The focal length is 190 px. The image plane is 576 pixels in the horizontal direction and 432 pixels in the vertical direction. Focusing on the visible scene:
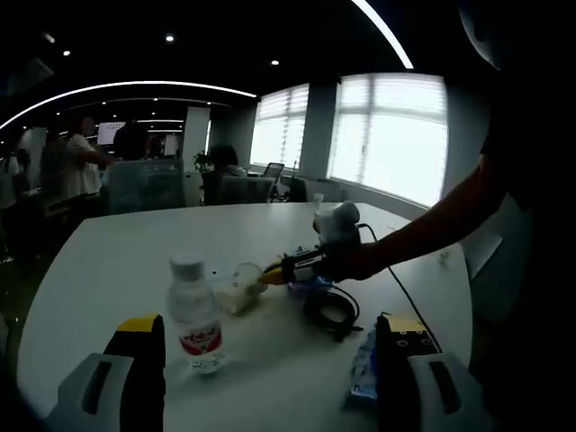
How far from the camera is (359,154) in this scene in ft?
8.491

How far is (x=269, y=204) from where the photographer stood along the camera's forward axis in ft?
3.778

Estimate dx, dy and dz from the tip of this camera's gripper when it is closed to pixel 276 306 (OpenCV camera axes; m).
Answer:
(0.000, 0.102, 0.233)

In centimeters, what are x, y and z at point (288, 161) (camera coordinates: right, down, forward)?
(21.8, -143.8, 388.0)

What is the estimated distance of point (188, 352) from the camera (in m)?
0.161

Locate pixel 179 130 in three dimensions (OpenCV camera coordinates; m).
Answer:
(-3.108, -3.130, 4.856)

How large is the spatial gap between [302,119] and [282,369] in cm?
404.3

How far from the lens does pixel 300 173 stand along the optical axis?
3.627 metres

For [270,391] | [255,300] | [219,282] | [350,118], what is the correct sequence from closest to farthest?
[270,391] < [255,300] < [219,282] < [350,118]

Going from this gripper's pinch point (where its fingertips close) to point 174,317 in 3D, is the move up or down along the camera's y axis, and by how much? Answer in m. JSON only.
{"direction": "down", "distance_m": 0.031}

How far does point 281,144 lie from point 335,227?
414.3cm

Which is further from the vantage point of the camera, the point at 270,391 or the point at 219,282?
the point at 219,282

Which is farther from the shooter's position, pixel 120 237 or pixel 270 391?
pixel 120 237

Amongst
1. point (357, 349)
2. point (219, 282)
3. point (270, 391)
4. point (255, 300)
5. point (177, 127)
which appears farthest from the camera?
point (177, 127)

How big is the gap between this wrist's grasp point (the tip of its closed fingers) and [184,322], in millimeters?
94

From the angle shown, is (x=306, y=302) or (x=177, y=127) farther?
(x=177, y=127)

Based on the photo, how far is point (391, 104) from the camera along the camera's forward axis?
6.424 ft

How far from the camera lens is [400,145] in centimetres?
201.4

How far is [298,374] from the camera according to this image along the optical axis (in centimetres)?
21.7

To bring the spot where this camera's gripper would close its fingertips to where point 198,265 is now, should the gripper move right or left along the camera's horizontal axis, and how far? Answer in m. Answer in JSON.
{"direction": "left", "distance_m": 0.064}

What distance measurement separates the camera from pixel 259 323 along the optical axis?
0.311m

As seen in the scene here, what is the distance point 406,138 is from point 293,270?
2661 mm

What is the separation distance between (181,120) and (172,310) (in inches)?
254.41

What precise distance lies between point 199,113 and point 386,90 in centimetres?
517.0

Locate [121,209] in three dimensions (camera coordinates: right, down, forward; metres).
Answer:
(-0.852, -0.110, 0.781)

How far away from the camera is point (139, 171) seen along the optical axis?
32.94 inches

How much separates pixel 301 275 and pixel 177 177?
101.6cm
